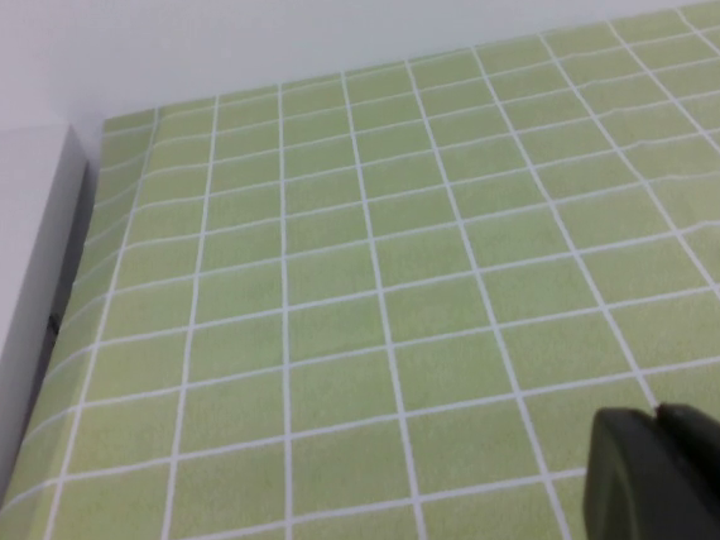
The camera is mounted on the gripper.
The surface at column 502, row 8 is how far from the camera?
61 cm.

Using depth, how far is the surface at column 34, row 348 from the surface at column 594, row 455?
43 cm.

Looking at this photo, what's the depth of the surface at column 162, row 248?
49 cm.

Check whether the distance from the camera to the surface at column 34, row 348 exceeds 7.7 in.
Yes.

